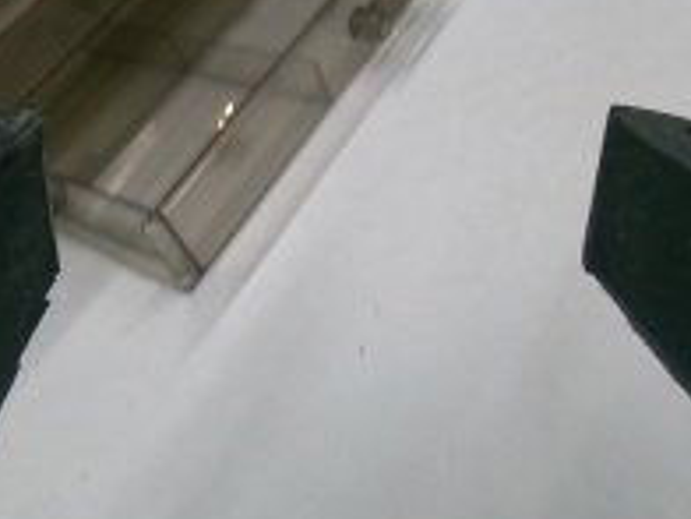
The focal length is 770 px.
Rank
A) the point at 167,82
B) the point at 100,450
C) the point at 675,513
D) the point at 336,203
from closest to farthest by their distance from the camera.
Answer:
the point at 675,513 → the point at 100,450 → the point at 336,203 → the point at 167,82

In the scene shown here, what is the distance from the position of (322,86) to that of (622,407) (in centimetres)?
13.1

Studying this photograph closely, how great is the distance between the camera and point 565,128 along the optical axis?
215 mm

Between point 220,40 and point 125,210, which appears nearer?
point 125,210

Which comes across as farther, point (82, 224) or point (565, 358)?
point (82, 224)

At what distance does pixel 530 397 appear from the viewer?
0.565 ft

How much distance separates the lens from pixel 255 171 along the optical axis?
0.745 feet

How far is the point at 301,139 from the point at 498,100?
0.061 metres

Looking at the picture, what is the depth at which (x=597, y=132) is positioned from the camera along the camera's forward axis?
0.692ft

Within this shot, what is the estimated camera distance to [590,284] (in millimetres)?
184

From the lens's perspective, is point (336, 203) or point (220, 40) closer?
point (336, 203)

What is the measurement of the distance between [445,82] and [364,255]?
6.8 cm

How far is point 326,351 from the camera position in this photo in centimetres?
19.4

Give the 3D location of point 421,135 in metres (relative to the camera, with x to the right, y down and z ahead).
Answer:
(0.022, -0.037, 0.229)

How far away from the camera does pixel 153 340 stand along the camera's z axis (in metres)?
0.212

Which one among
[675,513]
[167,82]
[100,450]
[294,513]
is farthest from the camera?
[167,82]

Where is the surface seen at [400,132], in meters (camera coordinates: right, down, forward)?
(0.016, -0.039, 0.233)

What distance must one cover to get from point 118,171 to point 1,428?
0.095 m

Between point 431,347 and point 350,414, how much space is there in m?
0.025

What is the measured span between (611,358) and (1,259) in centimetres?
13.0

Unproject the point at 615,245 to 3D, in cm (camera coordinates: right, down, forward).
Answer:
(3.6, -0.2, 10.7)

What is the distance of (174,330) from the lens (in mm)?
212

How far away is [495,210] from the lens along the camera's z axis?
205 mm
